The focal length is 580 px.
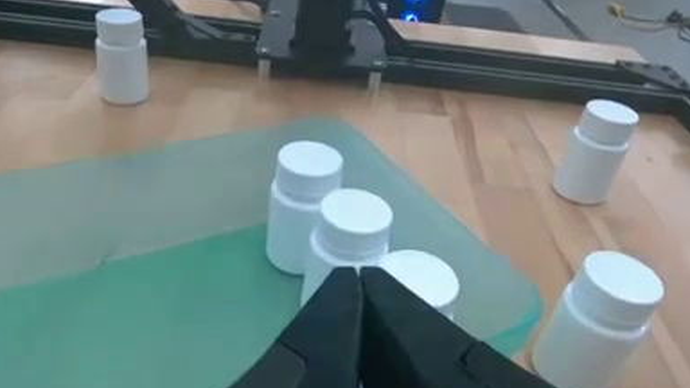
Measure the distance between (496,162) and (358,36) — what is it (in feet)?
0.661

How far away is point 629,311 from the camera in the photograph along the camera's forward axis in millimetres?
270

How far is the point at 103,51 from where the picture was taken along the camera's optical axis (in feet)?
1.500

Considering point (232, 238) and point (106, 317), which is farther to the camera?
point (232, 238)

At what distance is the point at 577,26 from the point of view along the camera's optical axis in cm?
370.2

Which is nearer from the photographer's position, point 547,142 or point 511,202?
point 511,202

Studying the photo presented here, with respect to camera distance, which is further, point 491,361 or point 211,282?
point 211,282

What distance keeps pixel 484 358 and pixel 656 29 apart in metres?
4.460

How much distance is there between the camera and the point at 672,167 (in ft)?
1.735

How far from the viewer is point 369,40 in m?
0.593

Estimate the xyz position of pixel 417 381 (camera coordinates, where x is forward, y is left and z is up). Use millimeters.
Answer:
(73, -9, -23)

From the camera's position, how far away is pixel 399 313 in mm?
86

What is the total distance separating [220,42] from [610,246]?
1.274 feet

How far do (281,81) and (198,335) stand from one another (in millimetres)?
322

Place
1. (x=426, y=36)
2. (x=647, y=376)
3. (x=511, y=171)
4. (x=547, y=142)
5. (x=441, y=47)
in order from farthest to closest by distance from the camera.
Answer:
(x=426, y=36) > (x=441, y=47) > (x=547, y=142) > (x=511, y=171) > (x=647, y=376)

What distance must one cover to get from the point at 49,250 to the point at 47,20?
355mm

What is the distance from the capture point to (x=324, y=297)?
9.2 centimetres

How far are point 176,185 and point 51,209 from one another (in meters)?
0.069

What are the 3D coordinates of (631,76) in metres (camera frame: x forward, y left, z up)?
(0.638, -0.300, 0.123)

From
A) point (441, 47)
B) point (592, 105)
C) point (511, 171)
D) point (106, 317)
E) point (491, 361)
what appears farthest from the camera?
point (441, 47)

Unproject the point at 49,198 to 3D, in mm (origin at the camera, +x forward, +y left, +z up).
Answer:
(294, 153, -2)

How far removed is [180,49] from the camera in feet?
1.873

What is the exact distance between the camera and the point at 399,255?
0.877 ft
